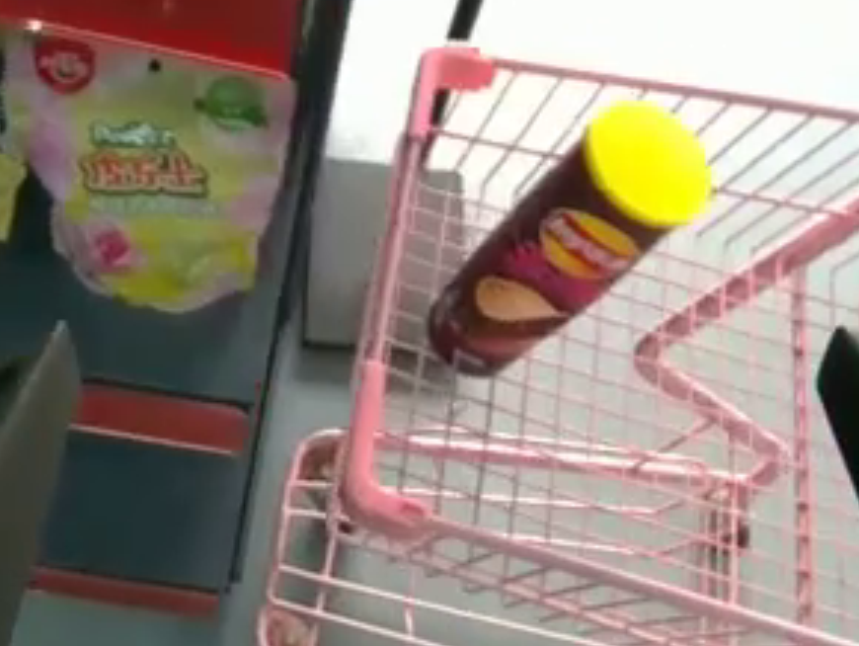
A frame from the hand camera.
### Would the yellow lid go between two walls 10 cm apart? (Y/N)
Y

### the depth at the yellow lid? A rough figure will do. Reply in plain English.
Depth: 47 cm.

